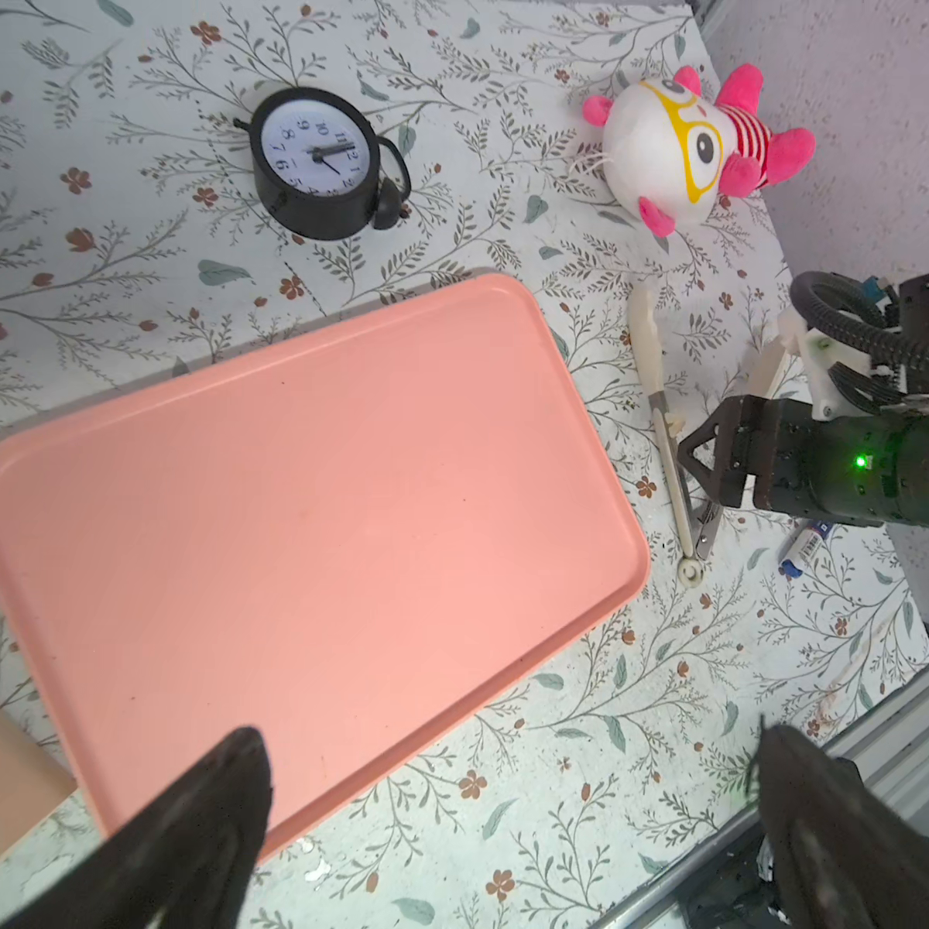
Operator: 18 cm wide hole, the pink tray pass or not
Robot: no
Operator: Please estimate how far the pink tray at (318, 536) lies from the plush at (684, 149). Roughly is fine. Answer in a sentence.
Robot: A straight line from the pink tray at (318, 536) to the plush at (684, 149) would be 40 cm long.
